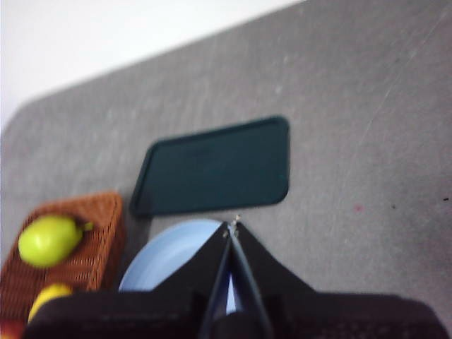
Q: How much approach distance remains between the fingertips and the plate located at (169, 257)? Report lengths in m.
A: The plate located at (169, 257) lies ahead of the gripper tips, along the gripper axis, by 0.265 m.
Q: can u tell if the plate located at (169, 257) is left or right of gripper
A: Horizontally, the plate located at (169, 257) is offset from the gripper to the left.
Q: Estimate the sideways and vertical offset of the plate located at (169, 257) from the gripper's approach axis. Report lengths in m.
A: The sideways and vertical offset from the gripper's axis to the plate located at (169, 257) is 0.086 m left and 0.204 m down.
